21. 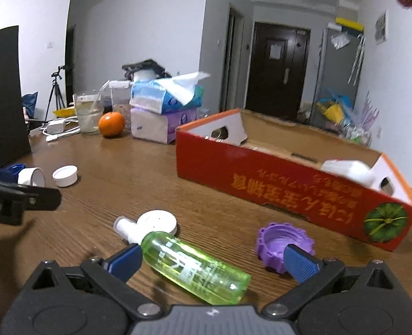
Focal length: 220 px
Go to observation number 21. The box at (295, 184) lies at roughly 0.234 meters from the camera.
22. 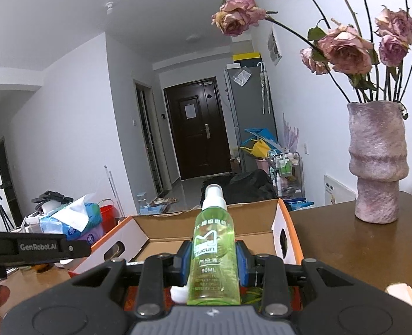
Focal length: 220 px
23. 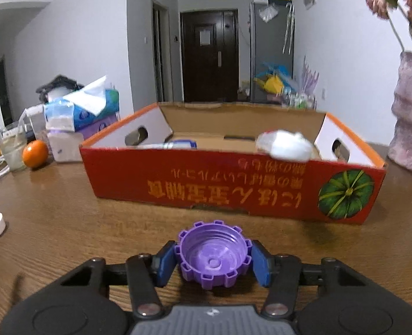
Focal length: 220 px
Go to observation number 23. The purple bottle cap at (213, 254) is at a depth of 0.136 meters.
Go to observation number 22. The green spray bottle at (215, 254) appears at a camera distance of 0.119 meters.
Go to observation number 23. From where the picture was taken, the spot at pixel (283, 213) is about 0.205 meters away.
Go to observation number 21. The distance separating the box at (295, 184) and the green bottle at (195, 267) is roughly 0.155 meters.
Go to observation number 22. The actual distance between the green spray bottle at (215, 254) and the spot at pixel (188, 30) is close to 3.920 meters.
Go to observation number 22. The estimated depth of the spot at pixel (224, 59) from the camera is 4.411 meters.
